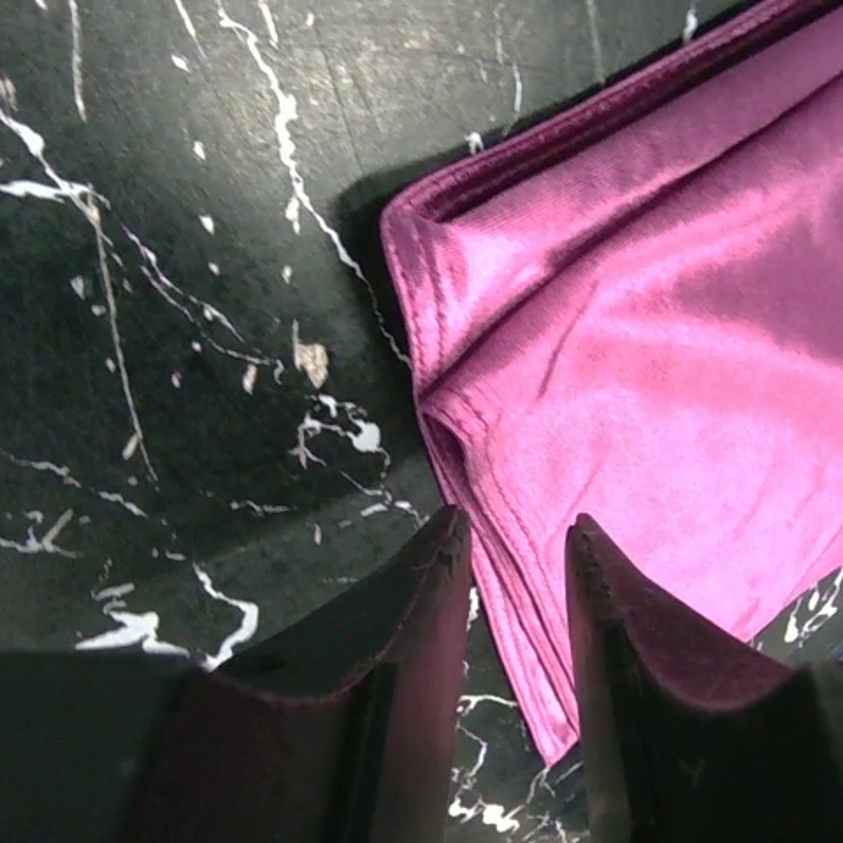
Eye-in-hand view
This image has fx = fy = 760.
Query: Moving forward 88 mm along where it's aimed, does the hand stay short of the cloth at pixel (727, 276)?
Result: no
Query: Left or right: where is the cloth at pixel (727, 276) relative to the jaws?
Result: right
